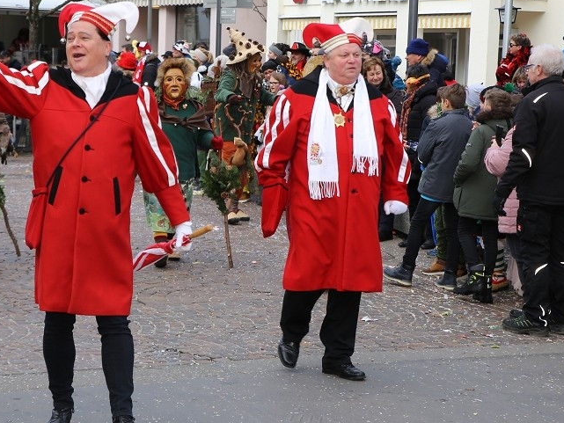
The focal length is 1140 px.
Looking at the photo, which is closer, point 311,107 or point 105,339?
point 105,339

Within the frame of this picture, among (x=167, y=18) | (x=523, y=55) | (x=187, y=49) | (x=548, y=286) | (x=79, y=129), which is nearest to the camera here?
(x=79, y=129)

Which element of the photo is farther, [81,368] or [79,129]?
[81,368]

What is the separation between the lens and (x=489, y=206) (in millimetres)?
8990

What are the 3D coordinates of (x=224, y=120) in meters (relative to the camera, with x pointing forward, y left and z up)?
(12.95, 0.65, 1.04)

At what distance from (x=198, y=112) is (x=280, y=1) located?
19348 mm

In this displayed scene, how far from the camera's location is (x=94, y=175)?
5.09 metres

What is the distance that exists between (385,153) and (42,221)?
227 cm

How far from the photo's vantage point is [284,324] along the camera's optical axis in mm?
6717

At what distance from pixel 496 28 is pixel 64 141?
18.2 m

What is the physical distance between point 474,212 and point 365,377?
2817 mm

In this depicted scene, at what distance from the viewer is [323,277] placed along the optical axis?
641 centimetres

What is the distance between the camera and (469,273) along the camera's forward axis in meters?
9.26

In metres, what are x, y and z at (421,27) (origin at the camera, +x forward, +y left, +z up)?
(24.51, -2.97, 3.94)

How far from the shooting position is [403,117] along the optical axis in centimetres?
1154

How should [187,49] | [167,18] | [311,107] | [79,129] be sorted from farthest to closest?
[167,18]
[187,49]
[311,107]
[79,129]

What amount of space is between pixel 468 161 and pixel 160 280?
2.76 metres

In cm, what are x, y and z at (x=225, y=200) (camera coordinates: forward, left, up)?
(1078, 53, 10)

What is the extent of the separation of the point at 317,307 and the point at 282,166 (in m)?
2.55

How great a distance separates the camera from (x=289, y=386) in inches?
249

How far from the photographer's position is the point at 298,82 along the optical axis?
259 inches

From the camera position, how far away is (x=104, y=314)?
512 centimetres

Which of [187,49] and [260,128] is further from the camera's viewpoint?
[187,49]
